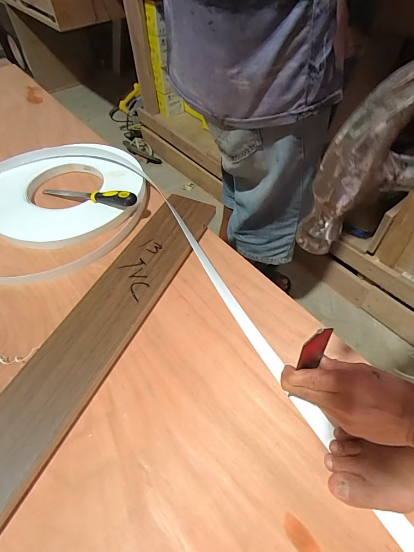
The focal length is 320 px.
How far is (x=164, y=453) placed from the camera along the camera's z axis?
1.265 ft

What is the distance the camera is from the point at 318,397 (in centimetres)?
34.7

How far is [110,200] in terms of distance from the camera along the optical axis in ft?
2.071

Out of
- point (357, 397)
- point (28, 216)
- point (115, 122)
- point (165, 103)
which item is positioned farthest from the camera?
point (115, 122)

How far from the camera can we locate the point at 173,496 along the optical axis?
35.8 centimetres

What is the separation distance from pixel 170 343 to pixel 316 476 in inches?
9.69

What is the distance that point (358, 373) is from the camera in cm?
33.7

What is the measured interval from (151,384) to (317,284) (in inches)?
31.05

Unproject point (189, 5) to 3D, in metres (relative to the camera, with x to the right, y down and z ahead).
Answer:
(-0.022, -0.341, 0.401)

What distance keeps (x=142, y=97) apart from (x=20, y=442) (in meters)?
1.480

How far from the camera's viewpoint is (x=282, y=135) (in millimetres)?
495

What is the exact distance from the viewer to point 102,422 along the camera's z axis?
405 millimetres

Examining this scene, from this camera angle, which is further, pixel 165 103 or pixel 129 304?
pixel 165 103

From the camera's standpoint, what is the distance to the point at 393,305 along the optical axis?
908 millimetres

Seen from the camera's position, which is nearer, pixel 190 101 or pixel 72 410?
pixel 72 410

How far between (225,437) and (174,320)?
0.590ft

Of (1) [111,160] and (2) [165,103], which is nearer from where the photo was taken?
(1) [111,160]

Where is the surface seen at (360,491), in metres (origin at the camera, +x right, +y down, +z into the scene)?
(0.164, 0.230, 0.340)

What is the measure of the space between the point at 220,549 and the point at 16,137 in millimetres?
1020

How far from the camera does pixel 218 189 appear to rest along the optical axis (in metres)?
1.323

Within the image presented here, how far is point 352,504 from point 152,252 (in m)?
0.441

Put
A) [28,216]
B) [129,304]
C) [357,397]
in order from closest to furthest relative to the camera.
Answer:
1. [357,397]
2. [129,304]
3. [28,216]

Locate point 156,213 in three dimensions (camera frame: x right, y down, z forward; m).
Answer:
(-0.099, -0.122, 0.624)
